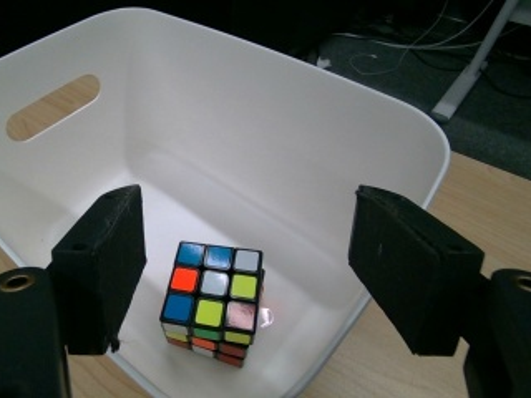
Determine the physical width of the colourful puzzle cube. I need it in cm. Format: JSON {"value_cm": 5.5}
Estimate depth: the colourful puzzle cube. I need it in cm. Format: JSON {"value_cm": 22.0}
